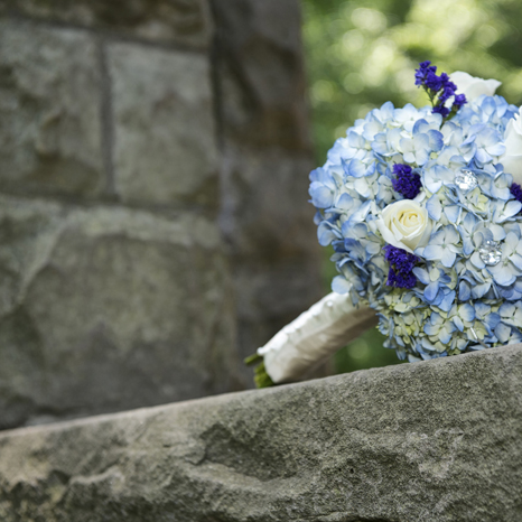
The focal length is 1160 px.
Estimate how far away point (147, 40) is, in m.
1.29
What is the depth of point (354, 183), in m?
0.90
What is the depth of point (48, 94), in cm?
120.6
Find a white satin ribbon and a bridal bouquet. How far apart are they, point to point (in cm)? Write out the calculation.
White satin ribbon: pixel (315, 336), depth ≈ 100.1 cm
Bridal bouquet: pixel (454, 230), depth ≈ 85.5 cm
Offset across the image ≈ 13.9 cm
Depth offset = 100.1 - 85.5 = 14.6 cm
Total distance = sqrt(offset across the image^2 + depth offset^2) = sqrt(13.9^2 + 14.6^2) = 20.2 cm
